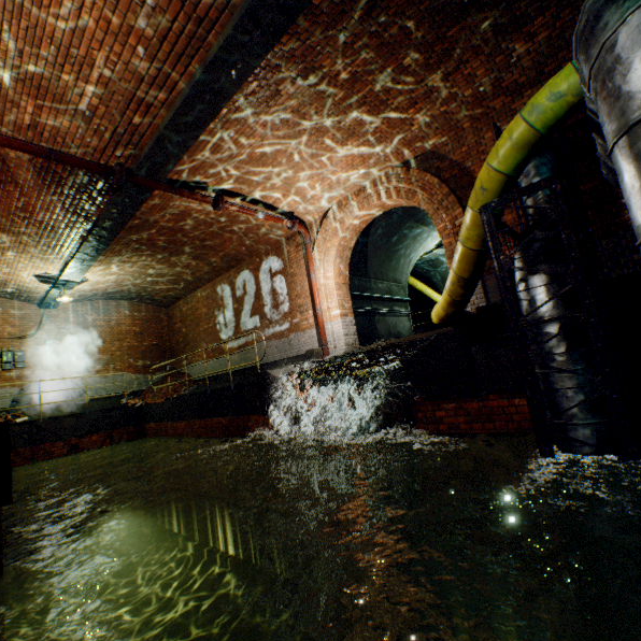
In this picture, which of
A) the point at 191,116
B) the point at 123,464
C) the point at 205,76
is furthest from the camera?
the point at 123,464

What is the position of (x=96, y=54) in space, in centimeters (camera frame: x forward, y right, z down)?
(470, -302, -358)

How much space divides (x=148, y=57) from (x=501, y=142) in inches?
186

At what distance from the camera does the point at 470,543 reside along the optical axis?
4.88m

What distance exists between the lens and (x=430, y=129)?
723 cm

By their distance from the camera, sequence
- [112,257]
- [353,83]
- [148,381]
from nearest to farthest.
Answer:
[353,83]
[112,257]
[148,381]

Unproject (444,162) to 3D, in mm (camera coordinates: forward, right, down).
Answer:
(7507, 2687, -3403)

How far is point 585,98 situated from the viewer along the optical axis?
2841mm

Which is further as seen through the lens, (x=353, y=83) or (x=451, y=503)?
(x=353, y=83)

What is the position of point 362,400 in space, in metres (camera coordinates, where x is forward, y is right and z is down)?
(6.32, 0.78, 1.48)

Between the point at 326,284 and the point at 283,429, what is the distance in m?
4.25

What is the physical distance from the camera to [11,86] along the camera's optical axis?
504 cm

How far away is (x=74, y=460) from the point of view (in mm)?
11174

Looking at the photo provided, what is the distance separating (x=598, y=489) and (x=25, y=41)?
826 centimetres

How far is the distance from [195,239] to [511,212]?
8654 millimetres

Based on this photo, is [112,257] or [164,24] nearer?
[164,24]

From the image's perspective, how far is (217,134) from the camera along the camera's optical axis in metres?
6.31

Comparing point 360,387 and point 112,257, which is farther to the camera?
point 112,257

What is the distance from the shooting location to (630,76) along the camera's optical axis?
1568 mm

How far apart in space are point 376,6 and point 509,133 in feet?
9.09

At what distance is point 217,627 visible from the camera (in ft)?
23.5

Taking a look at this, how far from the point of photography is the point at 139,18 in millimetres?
4316

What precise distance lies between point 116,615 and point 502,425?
10.4 metres
